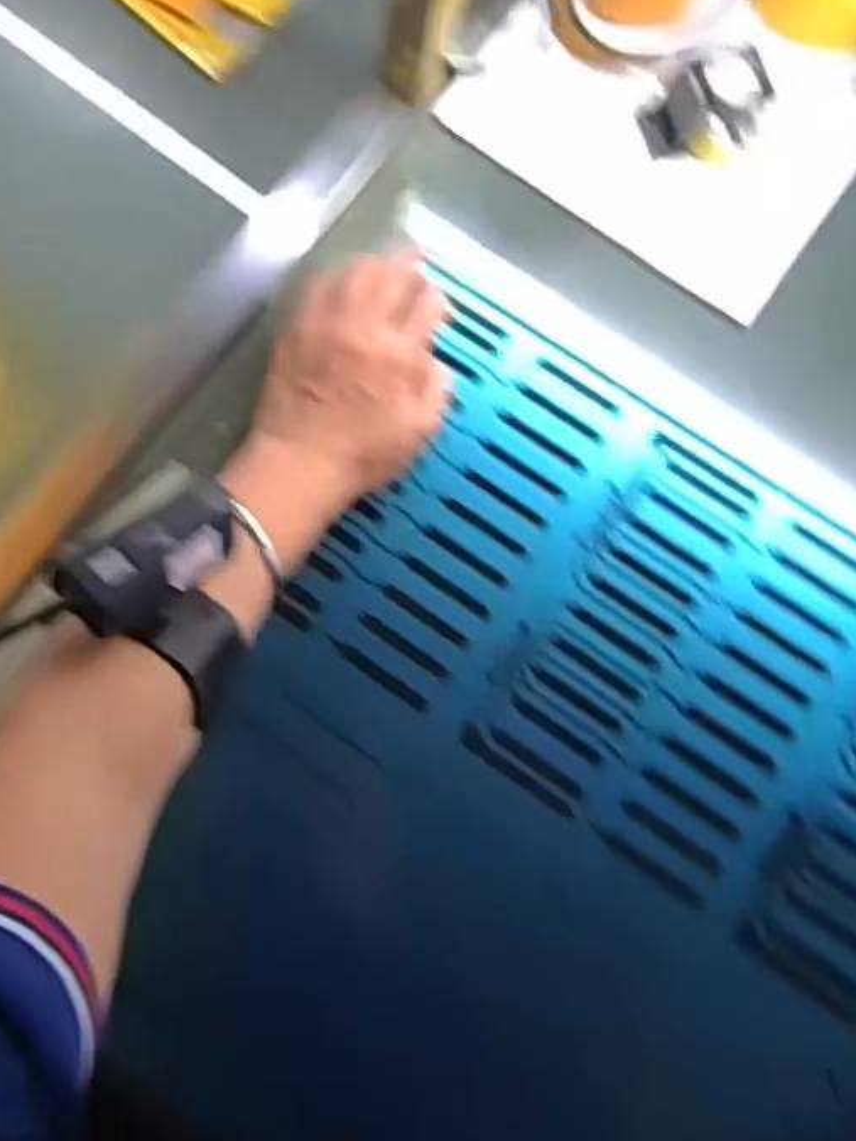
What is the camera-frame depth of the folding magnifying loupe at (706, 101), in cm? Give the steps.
Edges: (639, 111), (767, 111)
Physical size parallel to the image plane ~ 7.2 cm
Apparent size = 767 - 639 = 128 px
Focal length ~ 960 px
Distance = focal length * physical size / apparent size = 960 * 7.2 / 128 = 54.0 cm
